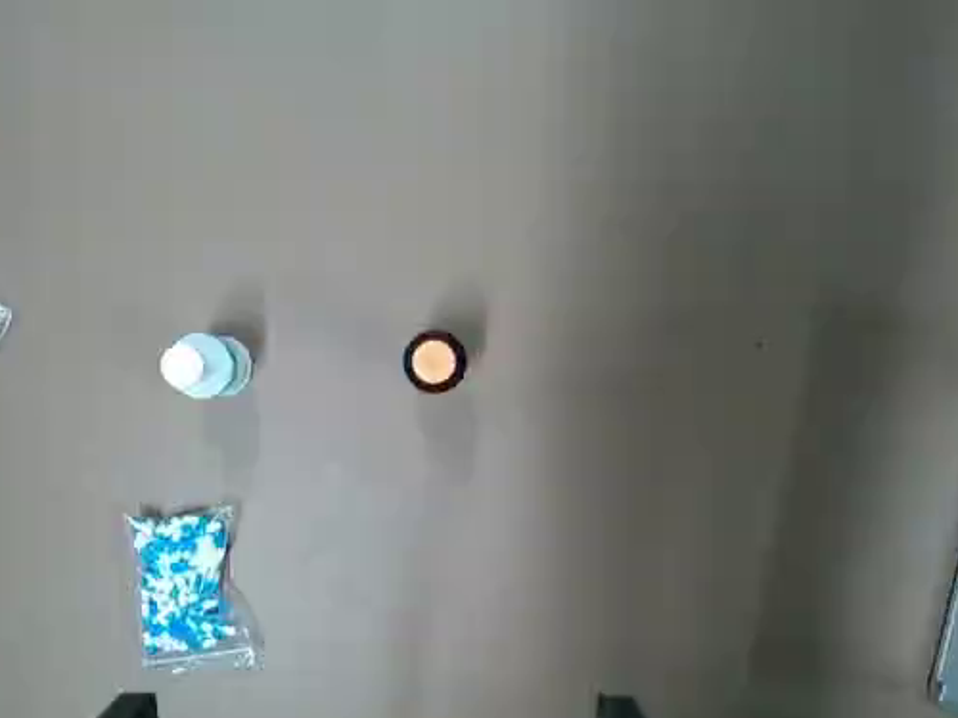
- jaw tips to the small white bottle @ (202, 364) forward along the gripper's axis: 36 cm
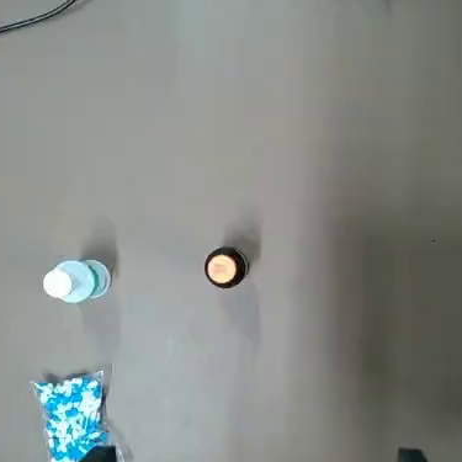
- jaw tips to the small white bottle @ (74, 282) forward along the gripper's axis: 35 cm
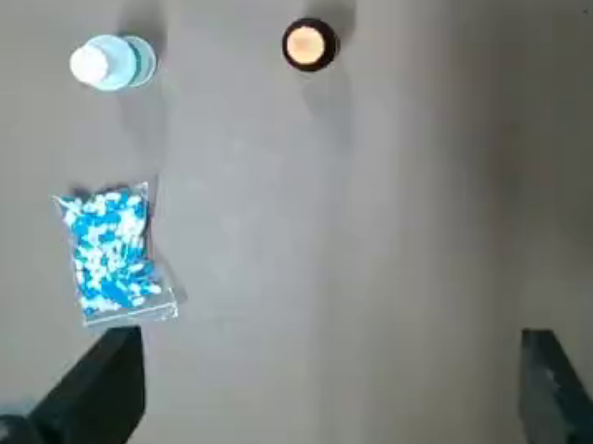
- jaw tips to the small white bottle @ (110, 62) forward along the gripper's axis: 36 cm
